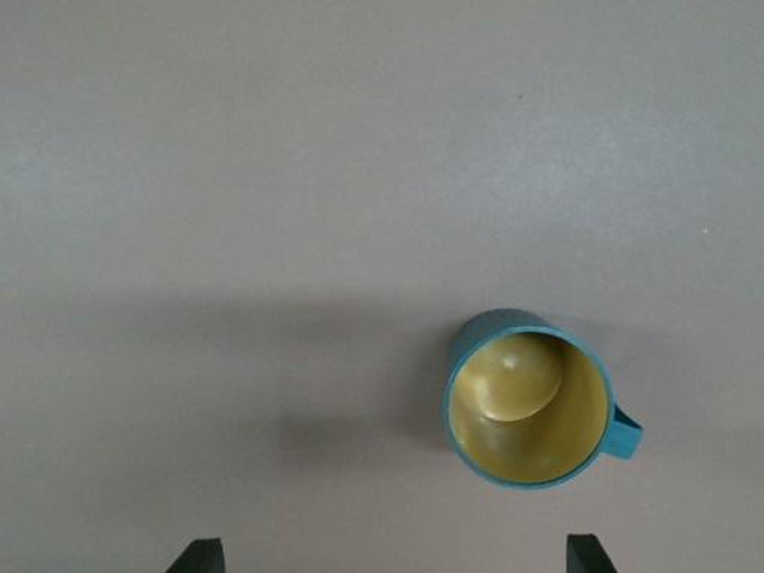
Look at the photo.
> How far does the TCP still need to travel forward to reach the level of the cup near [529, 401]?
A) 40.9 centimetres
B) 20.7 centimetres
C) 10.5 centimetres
B) 20.7 centimetres
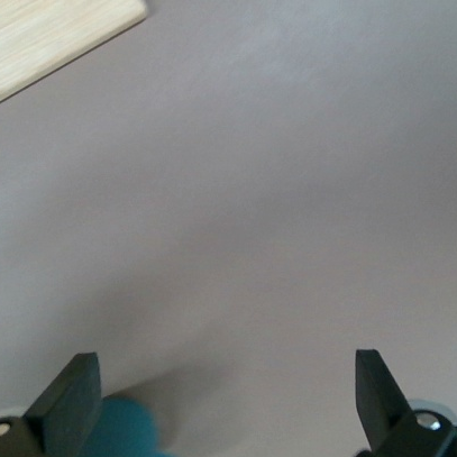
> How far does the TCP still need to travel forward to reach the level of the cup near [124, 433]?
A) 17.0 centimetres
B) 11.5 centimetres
A) 17.0 centimetres
